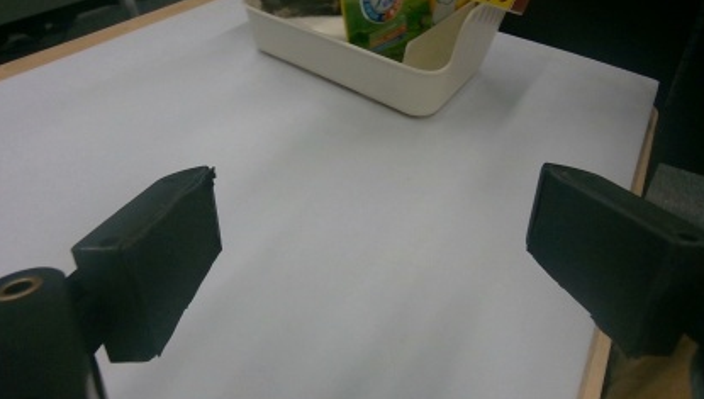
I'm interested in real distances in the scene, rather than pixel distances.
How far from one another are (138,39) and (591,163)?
47.5cm

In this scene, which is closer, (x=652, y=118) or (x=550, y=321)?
(x=550, y=321)

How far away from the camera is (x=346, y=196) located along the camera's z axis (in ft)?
0.87

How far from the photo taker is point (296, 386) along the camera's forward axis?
0.589 feet

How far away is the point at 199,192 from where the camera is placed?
3.34 inches

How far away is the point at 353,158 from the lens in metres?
0.29

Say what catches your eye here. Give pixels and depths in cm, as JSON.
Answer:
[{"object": "bin", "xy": [372, 68], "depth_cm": 30.7}, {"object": "green carton", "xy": [384, 22], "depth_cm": 30.4}]

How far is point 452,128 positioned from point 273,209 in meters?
0.17

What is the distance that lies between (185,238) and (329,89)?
299 millimetres

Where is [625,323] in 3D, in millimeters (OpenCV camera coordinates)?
(51, 23, 69)

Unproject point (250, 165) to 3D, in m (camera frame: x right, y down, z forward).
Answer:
(-0.078, -0.026, 0.281)

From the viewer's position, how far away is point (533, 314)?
8.33 inches

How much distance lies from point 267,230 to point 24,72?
325 mm

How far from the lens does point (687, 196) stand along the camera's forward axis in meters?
1.24

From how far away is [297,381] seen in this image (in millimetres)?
181

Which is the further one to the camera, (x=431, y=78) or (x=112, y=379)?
(x=431, y=78)

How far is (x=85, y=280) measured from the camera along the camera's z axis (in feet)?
0.20
